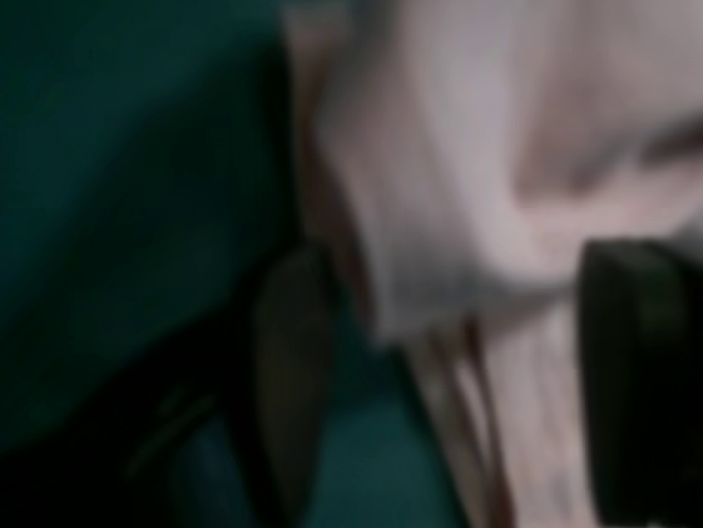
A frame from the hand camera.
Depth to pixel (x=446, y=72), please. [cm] It's roughly 14.2 cm from the lens.
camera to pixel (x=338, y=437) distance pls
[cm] Estimated at 16.5 cm.
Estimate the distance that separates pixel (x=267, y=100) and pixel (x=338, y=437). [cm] My estimate is 7.8 cm.
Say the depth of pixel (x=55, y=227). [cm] The depth is 14.1 cm.
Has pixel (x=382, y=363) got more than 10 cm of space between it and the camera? yes
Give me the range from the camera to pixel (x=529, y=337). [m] Close to 0.183 m.
